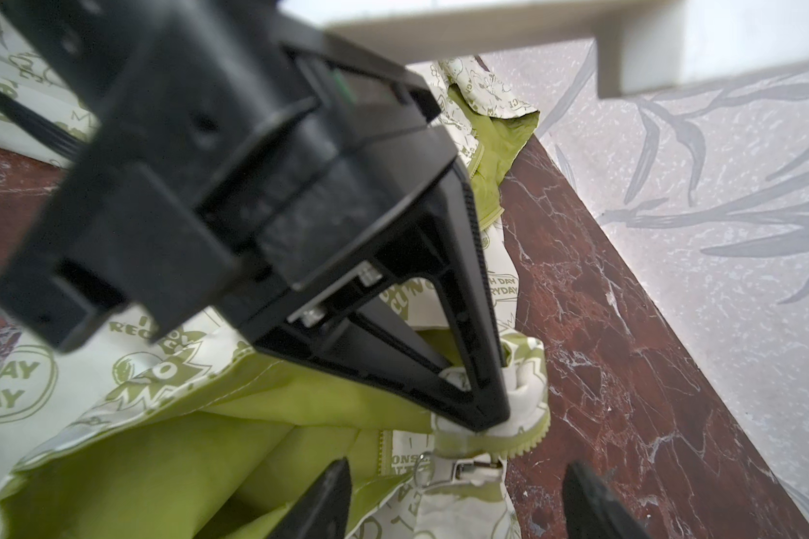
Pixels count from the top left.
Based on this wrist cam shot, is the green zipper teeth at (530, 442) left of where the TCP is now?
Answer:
no
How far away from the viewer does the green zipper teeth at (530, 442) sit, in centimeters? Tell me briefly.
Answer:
Maybe 12.4 cm.
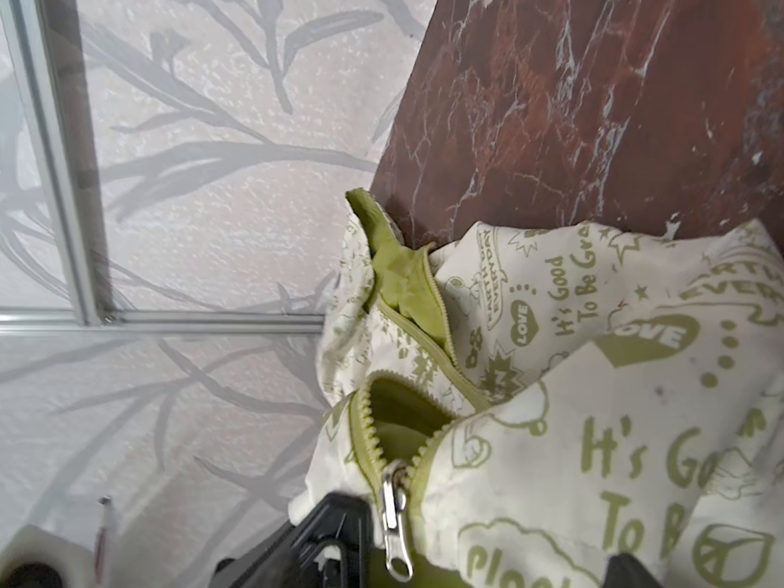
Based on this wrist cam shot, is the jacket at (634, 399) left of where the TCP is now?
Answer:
no
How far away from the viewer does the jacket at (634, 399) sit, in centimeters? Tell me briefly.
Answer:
Maybe 14.5 cm.
